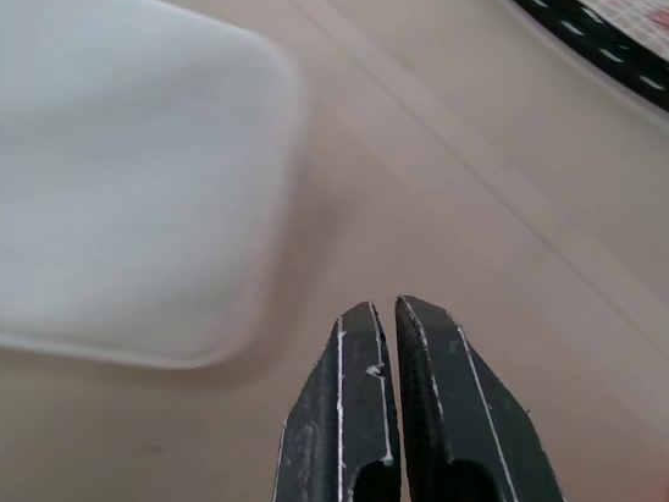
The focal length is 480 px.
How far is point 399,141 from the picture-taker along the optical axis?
0.190 m

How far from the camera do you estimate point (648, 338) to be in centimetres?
17.4

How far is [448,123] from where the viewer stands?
205mm

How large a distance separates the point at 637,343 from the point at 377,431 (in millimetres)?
153

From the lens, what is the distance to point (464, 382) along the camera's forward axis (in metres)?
0.067

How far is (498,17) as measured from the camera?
10.67 inches

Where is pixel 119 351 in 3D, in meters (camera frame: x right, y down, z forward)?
(-0.052, 0.024, 0.117)

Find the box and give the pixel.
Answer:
(101, 202)

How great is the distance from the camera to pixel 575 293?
175mm

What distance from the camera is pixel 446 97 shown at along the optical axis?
216 mm

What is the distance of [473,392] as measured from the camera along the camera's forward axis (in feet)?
0.216

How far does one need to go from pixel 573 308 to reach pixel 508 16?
18.7 centimetres

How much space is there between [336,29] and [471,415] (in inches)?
7.87

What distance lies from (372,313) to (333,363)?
16 mm

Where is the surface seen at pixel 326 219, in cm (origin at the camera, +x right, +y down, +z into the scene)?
(-0.3, -1.0, 15.6)

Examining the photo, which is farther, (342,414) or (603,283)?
(603,283)

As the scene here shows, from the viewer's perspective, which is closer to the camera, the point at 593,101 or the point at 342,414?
the point at 342,414

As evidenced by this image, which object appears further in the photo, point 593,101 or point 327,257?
point 593,101
